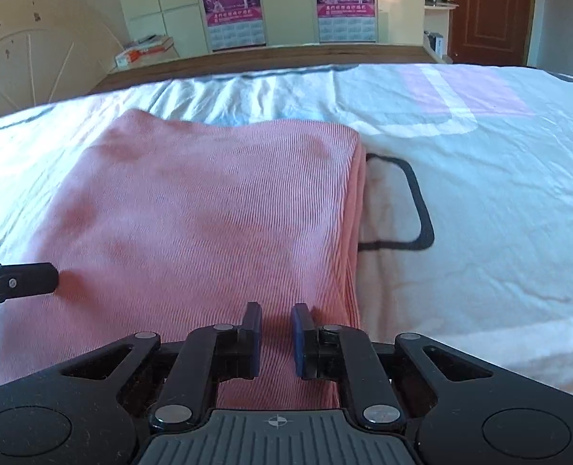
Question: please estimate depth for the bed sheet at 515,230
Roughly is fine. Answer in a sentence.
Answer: In camera coordinates, the bed sheet at 515,230 has a depth of 22cm.

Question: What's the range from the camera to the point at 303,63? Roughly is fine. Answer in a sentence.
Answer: The distance from the camera to the point at 303,63 comes out to 151cm.

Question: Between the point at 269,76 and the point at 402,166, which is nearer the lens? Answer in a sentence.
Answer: From the camera's viewpoint, the closer of the point at 402,166 and the point at 269,76 is the point at 402,166.

